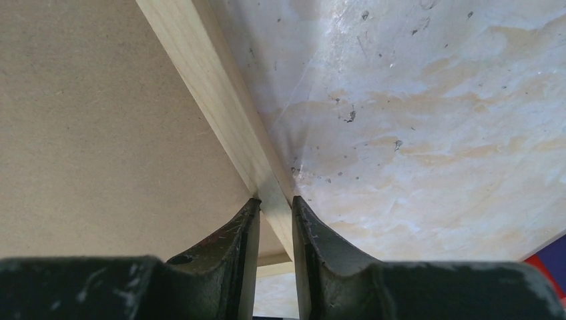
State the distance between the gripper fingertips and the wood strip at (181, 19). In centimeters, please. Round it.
9
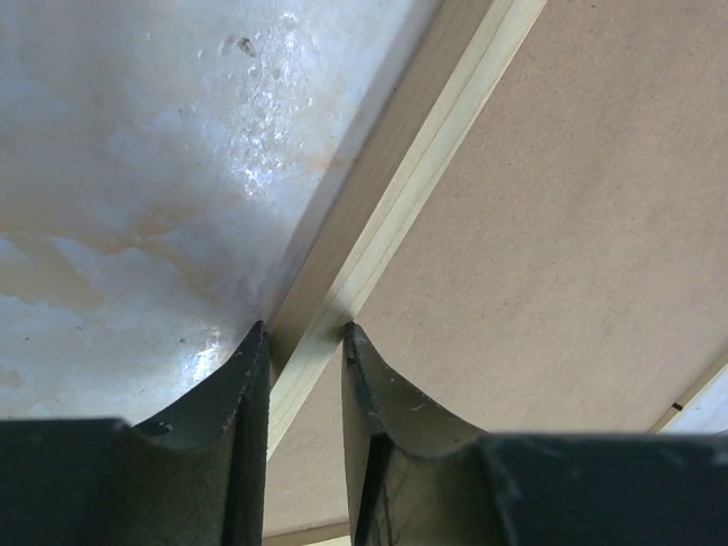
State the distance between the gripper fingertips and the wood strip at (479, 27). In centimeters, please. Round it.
9
